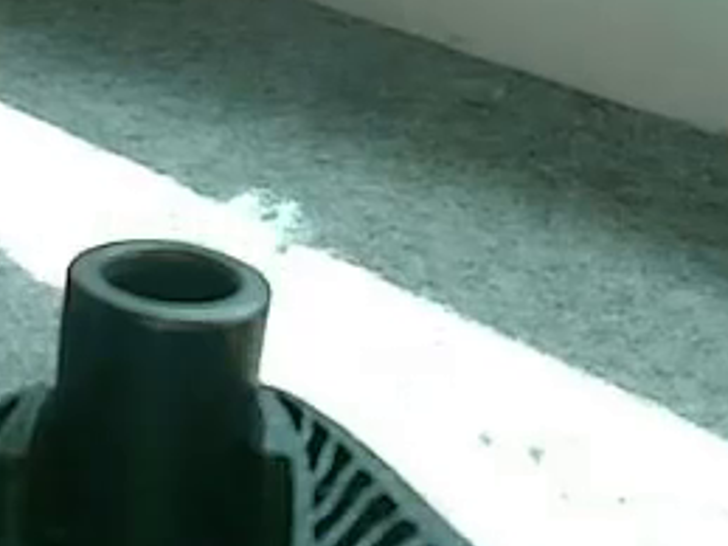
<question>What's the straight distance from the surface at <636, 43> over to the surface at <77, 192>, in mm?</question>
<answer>233</answer>
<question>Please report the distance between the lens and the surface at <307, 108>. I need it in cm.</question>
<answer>50</answer>
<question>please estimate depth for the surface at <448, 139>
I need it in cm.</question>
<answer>49</answer>
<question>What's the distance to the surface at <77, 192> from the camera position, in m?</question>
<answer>0.43</answer>
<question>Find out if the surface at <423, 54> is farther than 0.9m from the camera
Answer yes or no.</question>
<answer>No.</answer>
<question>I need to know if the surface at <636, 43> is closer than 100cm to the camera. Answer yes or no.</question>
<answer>Yes.</answer>
